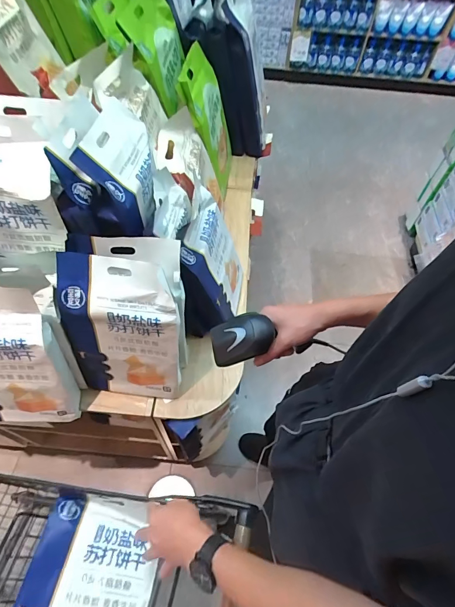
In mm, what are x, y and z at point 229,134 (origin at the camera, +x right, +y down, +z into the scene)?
(7, -613, 1246)

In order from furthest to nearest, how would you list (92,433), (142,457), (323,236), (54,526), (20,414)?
(323,236) > (142,457) > (92,433) > (20,414) > (54,526)

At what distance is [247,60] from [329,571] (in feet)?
4.924

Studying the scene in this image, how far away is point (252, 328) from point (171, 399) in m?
0.367

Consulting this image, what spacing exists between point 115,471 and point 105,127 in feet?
4.043

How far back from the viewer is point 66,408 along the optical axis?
0.717 meters

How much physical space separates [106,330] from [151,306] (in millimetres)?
111

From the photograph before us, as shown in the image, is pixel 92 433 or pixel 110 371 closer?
pixel 110 371

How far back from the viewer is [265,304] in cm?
189.6

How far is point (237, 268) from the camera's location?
0.950 meters

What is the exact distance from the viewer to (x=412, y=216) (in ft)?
7.406

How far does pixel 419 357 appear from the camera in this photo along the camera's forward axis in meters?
0.258

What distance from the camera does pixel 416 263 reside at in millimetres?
1929

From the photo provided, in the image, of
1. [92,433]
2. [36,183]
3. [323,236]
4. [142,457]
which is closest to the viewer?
[36,183]

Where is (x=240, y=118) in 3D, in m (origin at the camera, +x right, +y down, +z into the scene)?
(0.048, -0.702, 1.300)

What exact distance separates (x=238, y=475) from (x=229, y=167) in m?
1.166

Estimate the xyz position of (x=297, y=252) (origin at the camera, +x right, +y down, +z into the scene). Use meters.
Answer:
(0.409, -0.299, 2.006)

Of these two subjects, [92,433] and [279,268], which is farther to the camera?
[279,268]

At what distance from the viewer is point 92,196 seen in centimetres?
56.5

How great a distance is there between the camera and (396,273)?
198.5 cm

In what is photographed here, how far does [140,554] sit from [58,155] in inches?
27.93

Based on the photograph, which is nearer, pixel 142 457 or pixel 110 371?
pixel 110 371

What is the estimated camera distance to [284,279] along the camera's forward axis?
1934 millimetres
